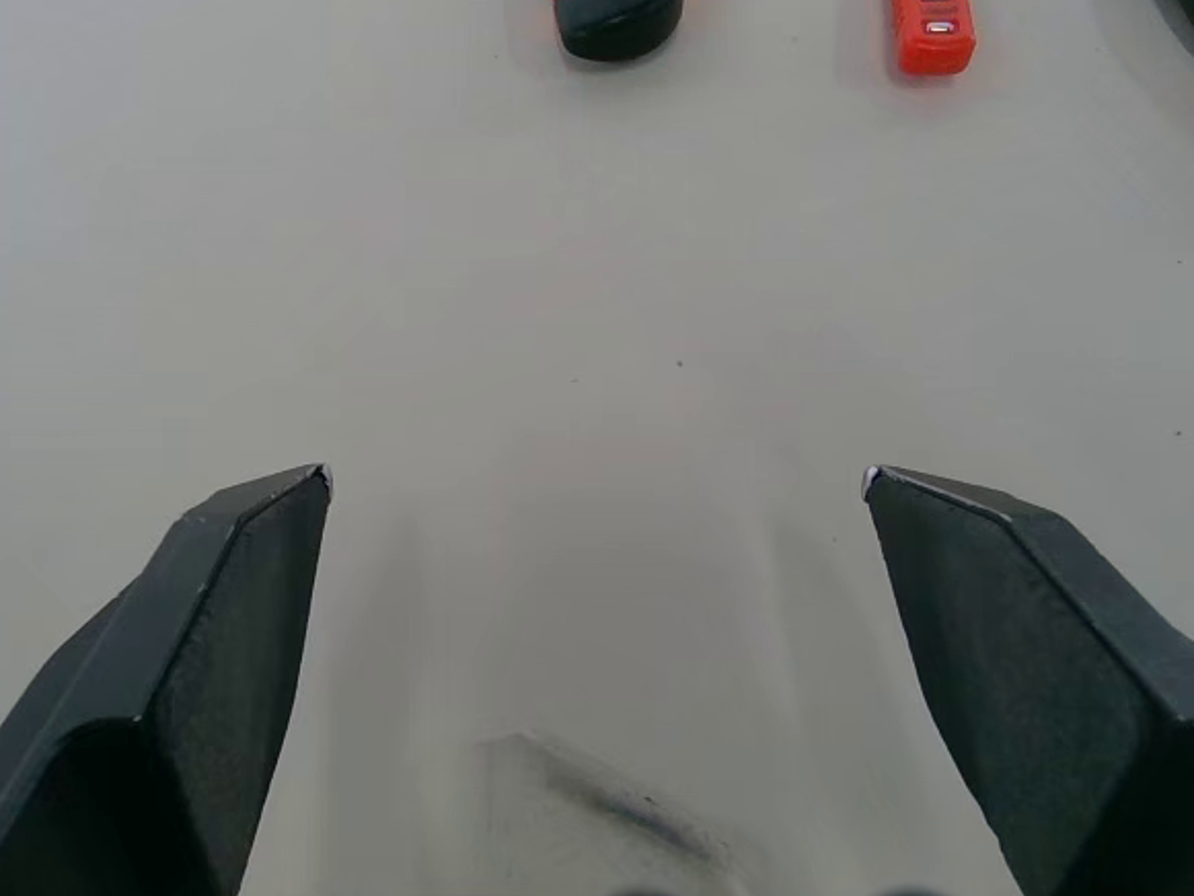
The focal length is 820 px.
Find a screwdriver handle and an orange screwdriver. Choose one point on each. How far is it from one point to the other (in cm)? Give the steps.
Screwdriver handle: at (619, 5), depth: about 20.9 cm
Orange screwdriver: at (931, 13), depth: about 20.7 cm
Offset in the image plane: about 8.0 cm
Depth offset = 20.9 - 20.7 = 0.2 cm
Straight-line distance = sqrt(offset in the image plane^2 + depth offset^2) = sqrt(8.0^2 + 0.2^2) = 8.0 cm
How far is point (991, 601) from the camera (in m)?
0.075
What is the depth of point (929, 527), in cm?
8.7
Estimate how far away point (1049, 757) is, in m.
0.067
